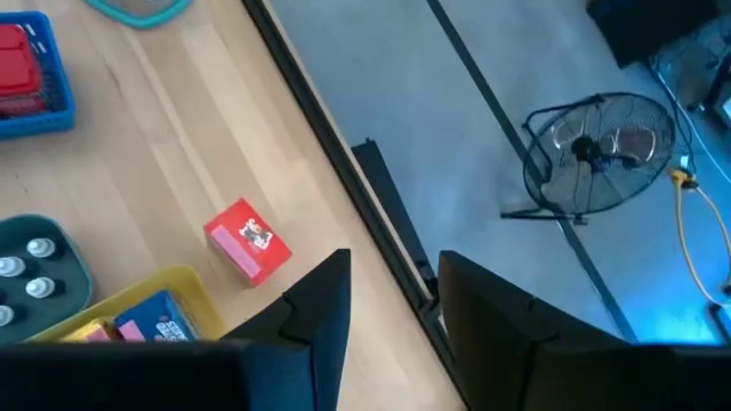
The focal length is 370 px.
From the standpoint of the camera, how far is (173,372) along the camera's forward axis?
3.4cm

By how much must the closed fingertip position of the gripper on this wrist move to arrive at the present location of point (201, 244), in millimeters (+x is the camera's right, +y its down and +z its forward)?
(-198, 28, 320)

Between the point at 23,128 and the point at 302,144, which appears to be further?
the point at 302,144

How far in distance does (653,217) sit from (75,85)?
8.493 ft

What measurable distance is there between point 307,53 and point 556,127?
111.5 centimetres

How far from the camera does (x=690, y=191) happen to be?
2.260 meters

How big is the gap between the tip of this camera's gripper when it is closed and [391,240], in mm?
396

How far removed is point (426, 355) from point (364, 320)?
10.1cm

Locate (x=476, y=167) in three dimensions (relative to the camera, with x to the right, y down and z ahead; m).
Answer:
(0.518, -0.170, 1.701)

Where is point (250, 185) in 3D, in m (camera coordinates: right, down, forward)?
(-0.141, -0.024, 0.464)

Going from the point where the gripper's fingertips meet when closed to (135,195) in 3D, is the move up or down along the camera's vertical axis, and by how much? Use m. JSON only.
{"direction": "up", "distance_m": 0.028}

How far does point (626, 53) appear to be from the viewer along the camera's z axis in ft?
7.362

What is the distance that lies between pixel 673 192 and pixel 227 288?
2682 millimetres

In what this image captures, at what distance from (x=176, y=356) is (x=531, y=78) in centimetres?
223.0

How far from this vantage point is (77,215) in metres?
0.391

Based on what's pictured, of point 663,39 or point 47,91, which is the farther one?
point 663,39

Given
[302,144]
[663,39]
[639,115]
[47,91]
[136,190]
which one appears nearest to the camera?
[47,91]

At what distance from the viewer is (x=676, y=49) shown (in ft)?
7.975

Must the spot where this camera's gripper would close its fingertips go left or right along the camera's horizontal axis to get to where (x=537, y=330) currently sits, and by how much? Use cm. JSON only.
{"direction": "right", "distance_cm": 1.9}

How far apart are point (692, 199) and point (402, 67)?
2.013 m

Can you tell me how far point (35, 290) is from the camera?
32.8cm

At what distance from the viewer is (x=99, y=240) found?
39.4cm

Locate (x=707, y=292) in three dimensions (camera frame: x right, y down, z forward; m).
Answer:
(1.955, 0.504, 2.095)

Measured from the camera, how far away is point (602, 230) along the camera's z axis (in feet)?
6.275

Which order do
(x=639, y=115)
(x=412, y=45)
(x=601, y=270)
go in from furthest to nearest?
(x=601, y=270), (x=412, y=45), (x=639, y=115)

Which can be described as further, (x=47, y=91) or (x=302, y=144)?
(x=302, y=144)

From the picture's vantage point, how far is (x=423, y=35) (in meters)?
1.762
